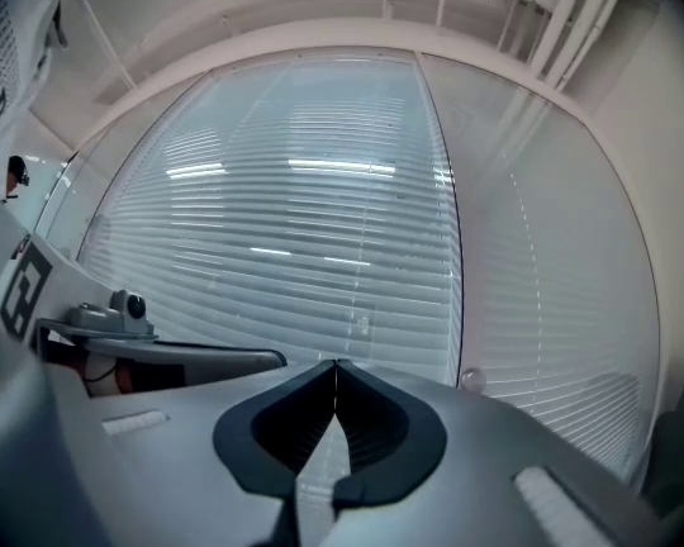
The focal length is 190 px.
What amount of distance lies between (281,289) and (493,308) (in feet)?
0.96

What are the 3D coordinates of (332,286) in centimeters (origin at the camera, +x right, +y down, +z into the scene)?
(-1.2, 1.7, 24.5)

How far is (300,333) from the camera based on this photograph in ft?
0.76

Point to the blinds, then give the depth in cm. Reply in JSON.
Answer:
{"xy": [298, 224], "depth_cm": 27.3}

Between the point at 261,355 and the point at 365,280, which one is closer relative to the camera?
the point at 261,355

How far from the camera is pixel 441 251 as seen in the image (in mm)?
257

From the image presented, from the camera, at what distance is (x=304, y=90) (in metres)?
0.39

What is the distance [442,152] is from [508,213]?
168 millimetres

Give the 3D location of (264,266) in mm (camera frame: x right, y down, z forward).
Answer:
(-109, -9, 257)

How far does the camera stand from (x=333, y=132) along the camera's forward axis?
0.33 meters

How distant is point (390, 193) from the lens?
11.13 inches

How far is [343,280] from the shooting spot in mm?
247

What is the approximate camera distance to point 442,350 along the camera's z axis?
8.69 inches

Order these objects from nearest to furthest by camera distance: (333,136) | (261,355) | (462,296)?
(261,355)
(462,296)
(333,136)

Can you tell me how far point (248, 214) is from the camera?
28.0cm

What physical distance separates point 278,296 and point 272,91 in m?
0.57

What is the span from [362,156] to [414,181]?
103mm
